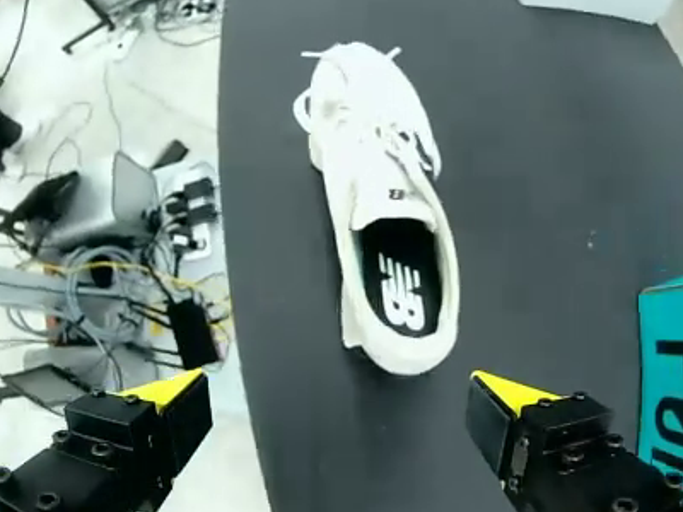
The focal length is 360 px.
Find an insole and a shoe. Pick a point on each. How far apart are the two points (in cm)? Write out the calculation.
Insole: pixel (400, 267), depth ≈ 27.1 cm
Shoe: pixel (362, 116), depth ≈ 25.2 cm
Offset across the image ≈ 11.4 cm
Depth offset = 27.1 - 25.2 = 1.9 cm
Total distance = √(offset across the image² + depth offset²) = √(11.4² + 1.9²) = 11.6 cm
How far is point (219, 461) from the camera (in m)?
0.986
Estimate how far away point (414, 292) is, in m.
0.265
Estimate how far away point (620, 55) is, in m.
0.334
